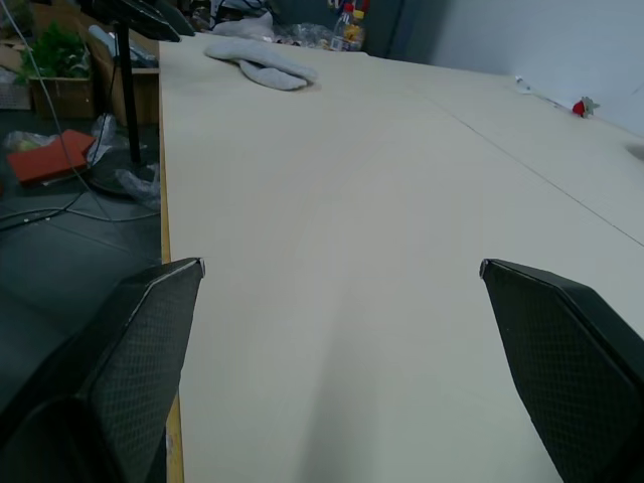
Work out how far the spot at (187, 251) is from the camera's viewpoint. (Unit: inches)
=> about 8.7 inches
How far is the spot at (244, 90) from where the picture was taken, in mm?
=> about 481 millimetres
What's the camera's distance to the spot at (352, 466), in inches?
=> about 5.5 inches
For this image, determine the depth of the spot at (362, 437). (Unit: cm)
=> about 15.0 centimetres
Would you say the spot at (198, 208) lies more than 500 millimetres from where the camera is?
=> no
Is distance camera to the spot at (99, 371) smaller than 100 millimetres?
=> yes
